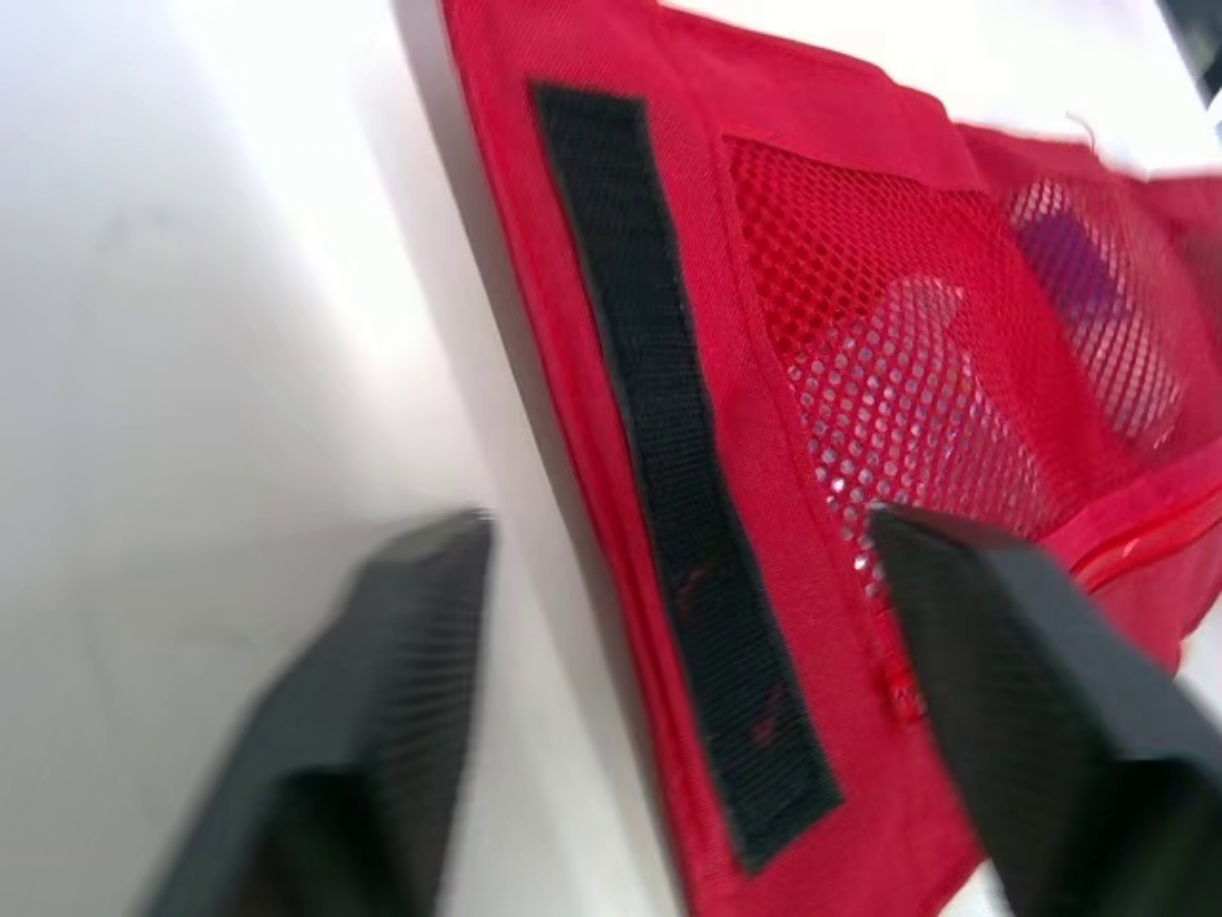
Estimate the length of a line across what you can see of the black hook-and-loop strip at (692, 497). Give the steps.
Physical size ≈ 11.7 cm
Edge pixels: (578, 91), (790, 841)
Size in pixels = √((790 − 578)² + (841 − 91)²) = 779 px
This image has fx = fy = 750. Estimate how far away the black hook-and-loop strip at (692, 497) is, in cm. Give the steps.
Distance from the camera = focal length × physical size ÷ size in pixels = 750 × 11.7 ÷ 779 = 11.3 cm
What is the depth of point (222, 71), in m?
0.094
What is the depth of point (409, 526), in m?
0.095
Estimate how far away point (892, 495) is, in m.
0.139
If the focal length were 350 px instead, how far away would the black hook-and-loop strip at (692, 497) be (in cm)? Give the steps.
Distance from the camera = focal length × physical size ÷ size in pixels = 350 × 11.7 ÷ 779 = 5.3 cm
